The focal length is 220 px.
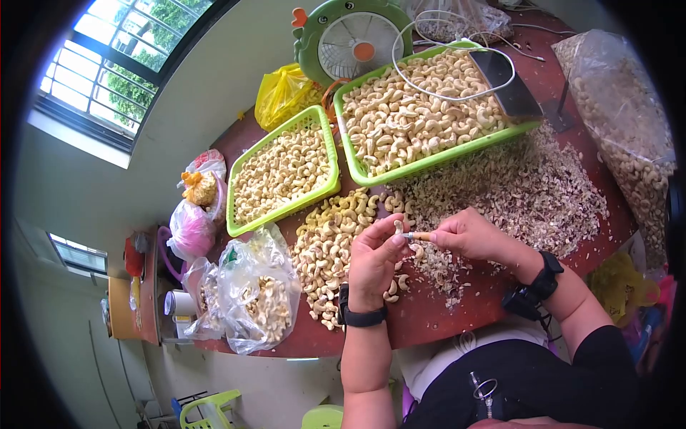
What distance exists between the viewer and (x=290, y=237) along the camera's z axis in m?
0.496

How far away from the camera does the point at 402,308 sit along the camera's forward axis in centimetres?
34.9

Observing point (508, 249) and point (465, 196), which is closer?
point (508, 249)

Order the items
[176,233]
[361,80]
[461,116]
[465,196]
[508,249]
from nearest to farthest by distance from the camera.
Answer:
[508,249] → [461,116] → [465,196] → [361,80] → [176,233]

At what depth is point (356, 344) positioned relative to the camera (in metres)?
0.297

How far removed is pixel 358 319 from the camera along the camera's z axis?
29.4cm

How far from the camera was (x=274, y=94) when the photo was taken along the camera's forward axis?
0.502 m

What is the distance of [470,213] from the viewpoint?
0.815 feet

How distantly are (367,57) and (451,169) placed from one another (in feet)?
0.976

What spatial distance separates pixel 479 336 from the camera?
0.308 m

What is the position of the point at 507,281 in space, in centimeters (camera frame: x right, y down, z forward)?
(25.1, 8.9, 27.5)

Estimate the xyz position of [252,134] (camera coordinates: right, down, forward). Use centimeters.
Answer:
(-36.2, -34.0, 72.2)

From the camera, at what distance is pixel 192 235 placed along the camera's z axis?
519 mm

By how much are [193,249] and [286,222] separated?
33.0cm

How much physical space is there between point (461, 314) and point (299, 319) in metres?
0.314

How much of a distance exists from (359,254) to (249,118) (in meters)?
0.805

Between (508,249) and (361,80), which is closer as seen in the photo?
(508,249)

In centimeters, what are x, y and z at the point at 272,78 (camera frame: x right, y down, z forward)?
(-22.0, -41.9, 49.8)

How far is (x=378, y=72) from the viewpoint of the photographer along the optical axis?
377 mm

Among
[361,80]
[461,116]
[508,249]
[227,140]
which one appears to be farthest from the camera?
[227,140]

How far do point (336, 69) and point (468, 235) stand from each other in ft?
1.657

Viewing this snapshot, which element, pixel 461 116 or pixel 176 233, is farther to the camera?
pixel 176 233

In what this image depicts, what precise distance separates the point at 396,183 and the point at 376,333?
26.1 centimetres
